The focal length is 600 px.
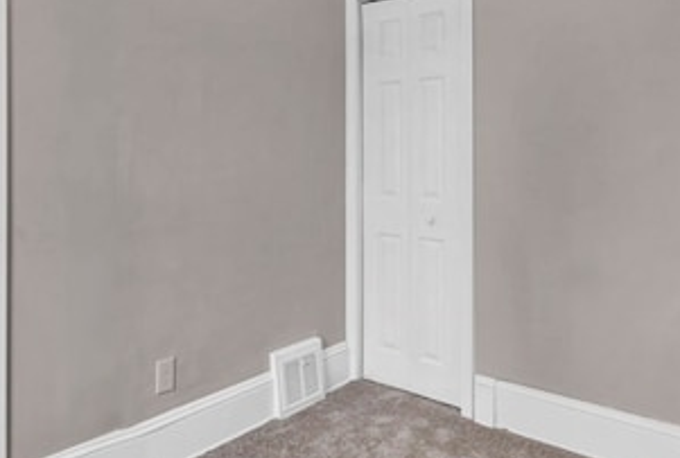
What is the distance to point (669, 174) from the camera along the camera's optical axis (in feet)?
7.63

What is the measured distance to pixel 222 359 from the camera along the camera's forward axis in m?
2.61

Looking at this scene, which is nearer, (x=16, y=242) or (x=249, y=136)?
(x=16, y=242)

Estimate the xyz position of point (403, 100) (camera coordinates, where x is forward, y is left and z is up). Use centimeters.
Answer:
(302, -31, 67)

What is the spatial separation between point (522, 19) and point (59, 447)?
2.42 meters

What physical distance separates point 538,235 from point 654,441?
2.73 feet

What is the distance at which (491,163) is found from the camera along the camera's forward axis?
8.91ft

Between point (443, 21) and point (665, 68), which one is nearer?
point (665, 68)

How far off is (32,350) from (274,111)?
1403mm

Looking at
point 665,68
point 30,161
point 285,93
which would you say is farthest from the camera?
point 285,93

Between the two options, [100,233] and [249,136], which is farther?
[249,136]

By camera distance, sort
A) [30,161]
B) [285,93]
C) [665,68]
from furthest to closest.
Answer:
[285,93], [665,68], [30,161]

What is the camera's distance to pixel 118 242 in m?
2.14

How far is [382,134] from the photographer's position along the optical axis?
10.2ft

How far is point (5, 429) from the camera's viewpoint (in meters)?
1.88

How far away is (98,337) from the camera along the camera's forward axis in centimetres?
212

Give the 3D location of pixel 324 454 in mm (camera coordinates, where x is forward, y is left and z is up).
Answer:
(2537, 77, -872)

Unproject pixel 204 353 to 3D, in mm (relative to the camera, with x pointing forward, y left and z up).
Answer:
(2518, 565, -490)

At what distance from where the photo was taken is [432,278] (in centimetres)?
303

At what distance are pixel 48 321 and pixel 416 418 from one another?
1.66 metres

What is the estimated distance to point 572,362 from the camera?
263 centimetres

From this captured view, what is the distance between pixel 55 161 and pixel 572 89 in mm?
2002

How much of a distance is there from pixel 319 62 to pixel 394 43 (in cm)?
40
